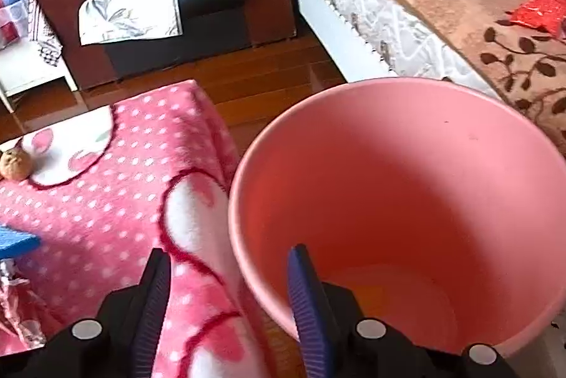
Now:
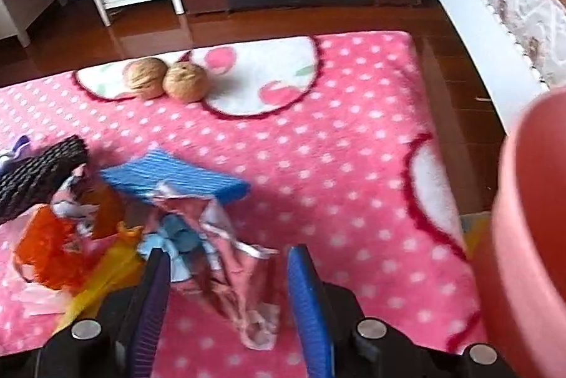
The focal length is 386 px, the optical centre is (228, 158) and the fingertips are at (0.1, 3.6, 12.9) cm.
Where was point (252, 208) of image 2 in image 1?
[52, 257]
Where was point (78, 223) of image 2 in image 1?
out of view
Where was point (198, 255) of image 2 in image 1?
out of view
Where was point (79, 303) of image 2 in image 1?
out of view
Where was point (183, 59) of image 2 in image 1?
[16, 145]
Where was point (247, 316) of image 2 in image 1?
[21, 332]
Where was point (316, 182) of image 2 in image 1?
[98, 228]
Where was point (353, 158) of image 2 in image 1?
[127, 203]
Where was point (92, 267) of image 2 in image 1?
out of view
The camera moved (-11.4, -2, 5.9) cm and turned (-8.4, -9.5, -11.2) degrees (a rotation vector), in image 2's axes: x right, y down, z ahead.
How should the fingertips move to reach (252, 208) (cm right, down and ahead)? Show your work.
In image 1: (52, 257)
Lens distortion: too large to triangulate
Estimated depth: about 24.1 cm
Right of the camera = (x - centre x) * depth / focal length = (252 - 228) * 24.1 / 386 = 1.5 cm
Down from the camera = (y - centre y) * depth / focal length = (208 - 158) * 24.1 / 386 = 3.1 cm
From the fingertips = (right, down, depth) - fingertips = (1.5, 3.1, 24.1) - (0.1, 3.6, 12.9) = (1.4, -0.5, 11.2) cm
Between the fingers? no
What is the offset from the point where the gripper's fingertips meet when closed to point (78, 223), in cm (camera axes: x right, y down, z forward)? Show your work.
In image 1: out of view, so can't triangulate
Estimated depth: about 20.6 cm
Right of the camera: about -8.5 cm
Down from the camera: about 3.7 cm
From the fingertips = (right, down, depth) - fingertips = (-8.5, 3.7, 20.6) - (0.1, 3.6, 12.9) = (-8.6, 0.1, 7.7) cm
Between the fingers? no
